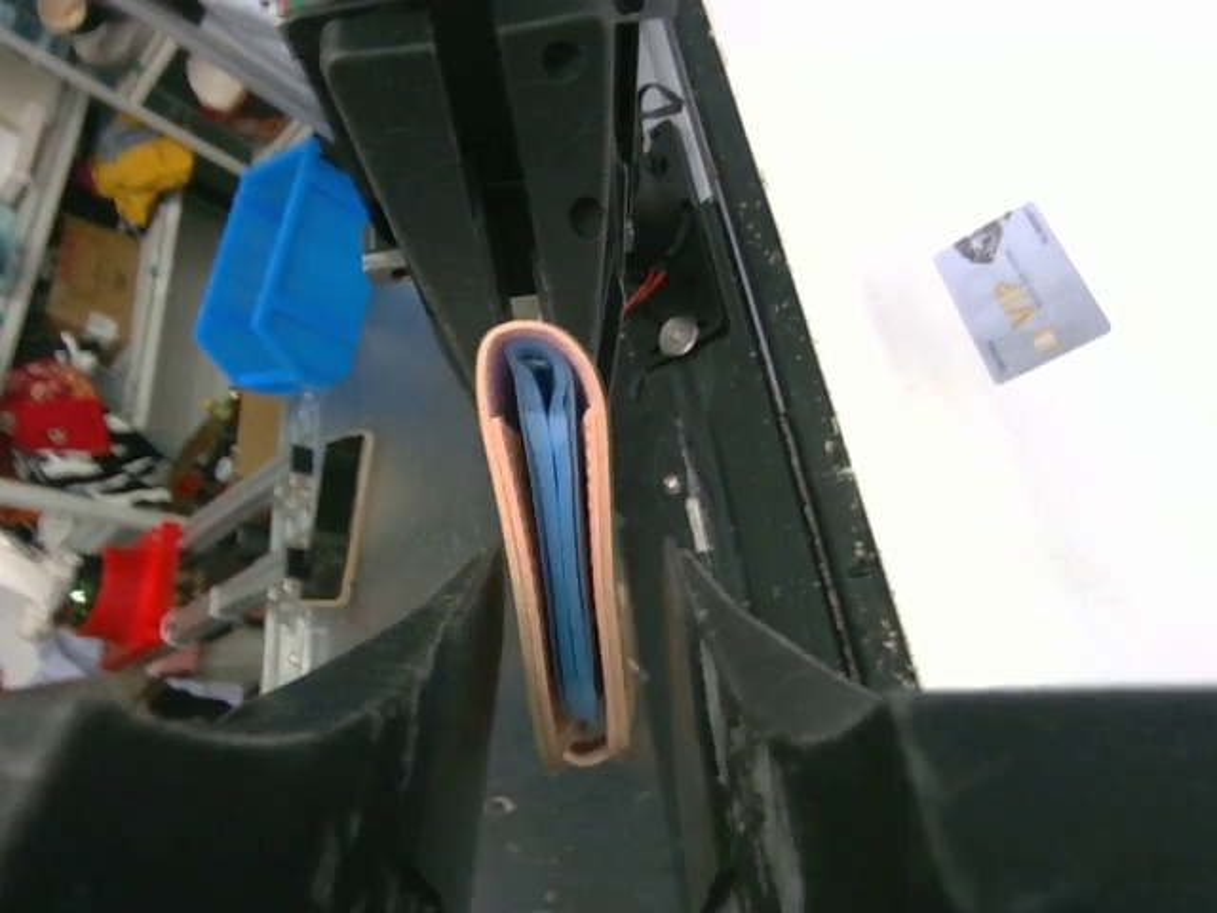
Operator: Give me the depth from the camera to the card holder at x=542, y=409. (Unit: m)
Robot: 0.130 meters.
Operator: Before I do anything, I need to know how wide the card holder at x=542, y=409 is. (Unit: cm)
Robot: 1.9 centimeters.
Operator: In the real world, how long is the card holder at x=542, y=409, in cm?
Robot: 8.7 centimeters.
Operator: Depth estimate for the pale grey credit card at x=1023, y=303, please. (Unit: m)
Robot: 0.364 meters.
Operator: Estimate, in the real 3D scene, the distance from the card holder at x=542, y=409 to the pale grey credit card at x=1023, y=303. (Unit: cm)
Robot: 32.4 centimeters.
